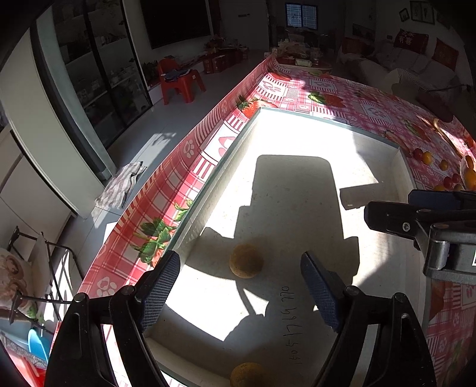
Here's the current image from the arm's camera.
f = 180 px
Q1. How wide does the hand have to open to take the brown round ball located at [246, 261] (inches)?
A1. ~0.9 inches

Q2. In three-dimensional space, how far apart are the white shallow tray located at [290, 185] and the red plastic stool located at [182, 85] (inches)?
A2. ~75.8 inches

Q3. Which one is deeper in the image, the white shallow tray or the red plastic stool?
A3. the red plastic stool

